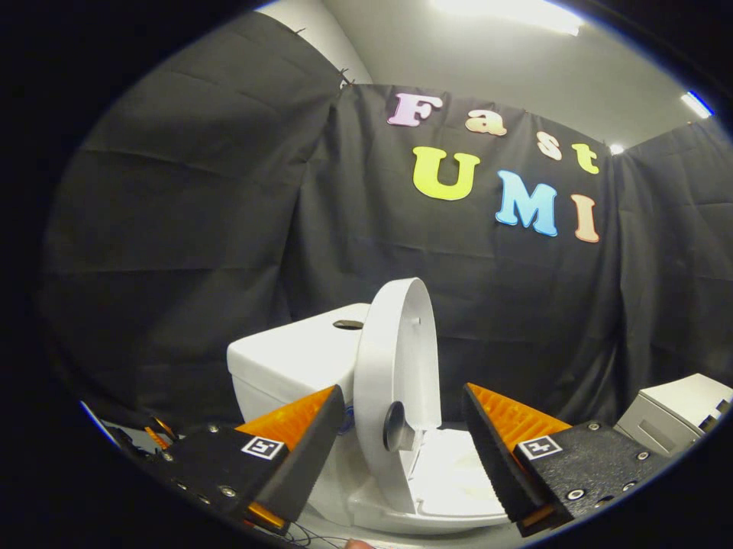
So which is further, the dark round button at (x=348, y=325) or the spot at (x=308, y=388)? Answer: It would be the dark round button at (x=348, y=325).
i need the depth for the spot at (x=556, y=406)
Roughly is fine. Answer: Maybe 85 cm.
Distance from the spot at (x=416, y=129) to the dark round button at (x=348, y=325)? Roughly is fine. Answer: My estimate is 123 cm.
Which sits further from the lens, the spot at (x=385, y=329) or the spot at (x=251, y=307)? Answer: The spot at (x=251, y=307), it's more distant.
The spot at (x=416, y=129) is how far from the camera? Roughly is fine. Answer: It's 108 cm away.
